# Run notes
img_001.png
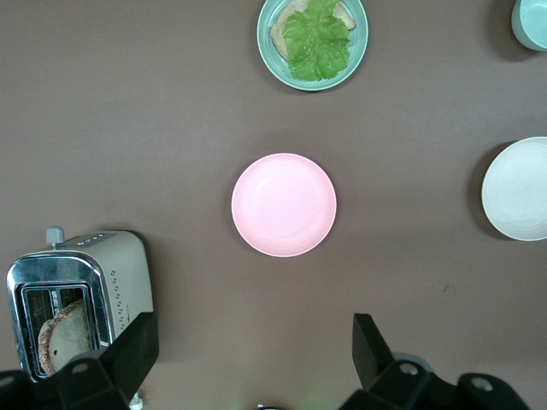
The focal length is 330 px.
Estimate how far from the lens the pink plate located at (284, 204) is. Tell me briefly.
Maybe 25.5 inches.
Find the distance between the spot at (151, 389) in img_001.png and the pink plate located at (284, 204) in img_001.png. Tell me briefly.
Around 19.4 inches, point to point.
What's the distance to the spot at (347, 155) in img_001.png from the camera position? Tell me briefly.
Close to 25.1 inches.
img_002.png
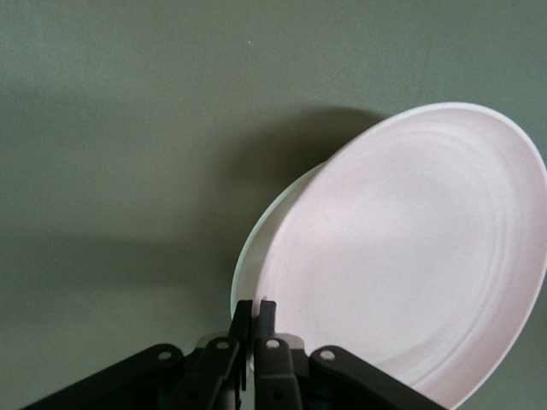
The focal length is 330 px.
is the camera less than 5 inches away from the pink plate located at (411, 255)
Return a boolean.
false
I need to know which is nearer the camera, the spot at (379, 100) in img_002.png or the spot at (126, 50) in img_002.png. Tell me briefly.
That's the spot at (126, 50) in img_002.png.
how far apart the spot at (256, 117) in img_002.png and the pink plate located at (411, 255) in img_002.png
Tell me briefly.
The distance is about 4.9 inches.
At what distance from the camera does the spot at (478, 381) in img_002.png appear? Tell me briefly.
The camera is 8.1 inches from the spot at (478, 381) in img_002.png.
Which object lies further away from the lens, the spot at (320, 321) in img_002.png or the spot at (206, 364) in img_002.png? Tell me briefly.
Looks like the spot at (320, 321) in img_002.png.
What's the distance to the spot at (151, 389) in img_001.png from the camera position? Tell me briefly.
The depth is 27.9 inches.
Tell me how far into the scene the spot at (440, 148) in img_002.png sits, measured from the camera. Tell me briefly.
Somewhere near 6.7 inches.
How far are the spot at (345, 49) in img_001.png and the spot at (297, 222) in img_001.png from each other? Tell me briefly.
I get 13.0 inches.
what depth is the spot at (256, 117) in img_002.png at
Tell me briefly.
I'd say 7.6 inches.
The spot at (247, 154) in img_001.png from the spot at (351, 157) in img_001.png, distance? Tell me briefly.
approx 7.9 inches
